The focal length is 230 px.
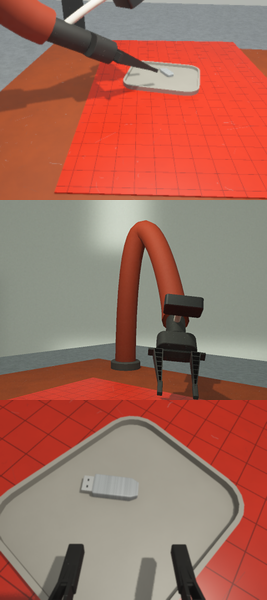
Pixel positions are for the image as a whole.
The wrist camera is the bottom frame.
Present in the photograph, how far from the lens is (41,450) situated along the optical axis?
0.214m

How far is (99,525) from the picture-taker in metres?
0.183

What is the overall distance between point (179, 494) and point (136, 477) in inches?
1.59

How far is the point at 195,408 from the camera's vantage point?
0.260 metres

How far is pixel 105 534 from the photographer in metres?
0.180

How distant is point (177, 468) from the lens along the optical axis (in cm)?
21.6

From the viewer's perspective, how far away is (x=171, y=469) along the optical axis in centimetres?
21.4

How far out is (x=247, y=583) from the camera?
17.7cm

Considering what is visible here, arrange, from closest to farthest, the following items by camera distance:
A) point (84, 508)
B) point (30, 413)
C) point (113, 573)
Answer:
point (113, 573), point (84, 508), point (30, 413)

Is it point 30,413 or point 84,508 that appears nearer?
point 84,508

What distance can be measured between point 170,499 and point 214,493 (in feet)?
0.134

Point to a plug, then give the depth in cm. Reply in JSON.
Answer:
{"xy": [111, 487], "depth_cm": 19.0}

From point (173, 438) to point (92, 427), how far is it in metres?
0.081

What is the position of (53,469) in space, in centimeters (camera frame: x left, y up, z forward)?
(6.8, 2.6, 19.9)

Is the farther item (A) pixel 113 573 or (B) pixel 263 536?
(B) pixel 263 536

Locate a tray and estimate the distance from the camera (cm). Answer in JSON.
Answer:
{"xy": [117, 526], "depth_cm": 18.4}

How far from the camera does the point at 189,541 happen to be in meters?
0.184

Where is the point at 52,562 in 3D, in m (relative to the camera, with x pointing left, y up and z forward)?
(0.057, -0.045, 0.166)

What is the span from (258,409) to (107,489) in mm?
207
